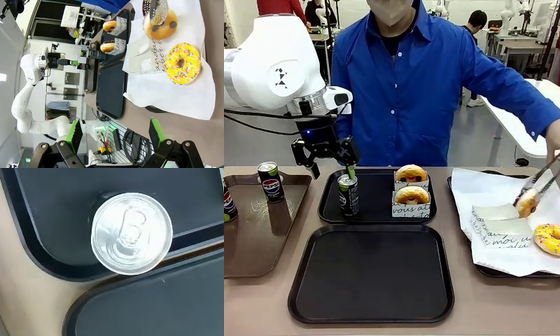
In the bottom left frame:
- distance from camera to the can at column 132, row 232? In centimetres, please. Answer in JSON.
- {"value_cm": 17.6}
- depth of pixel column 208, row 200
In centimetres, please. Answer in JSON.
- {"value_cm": 29.1}
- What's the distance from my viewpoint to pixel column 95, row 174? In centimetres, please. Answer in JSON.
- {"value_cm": 27.7}
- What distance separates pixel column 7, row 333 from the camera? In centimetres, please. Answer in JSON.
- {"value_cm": 30.6}
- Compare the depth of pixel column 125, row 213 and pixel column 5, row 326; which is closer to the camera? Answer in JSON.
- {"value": "pixel column 125, row 213"}
